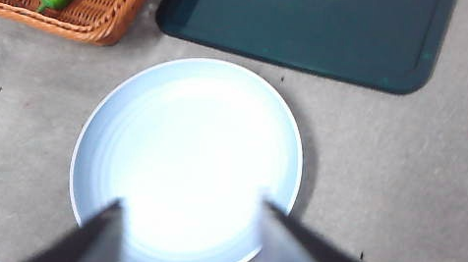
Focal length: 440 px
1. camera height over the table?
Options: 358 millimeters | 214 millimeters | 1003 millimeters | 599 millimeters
358 millimeters
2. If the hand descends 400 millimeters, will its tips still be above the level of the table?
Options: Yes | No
No
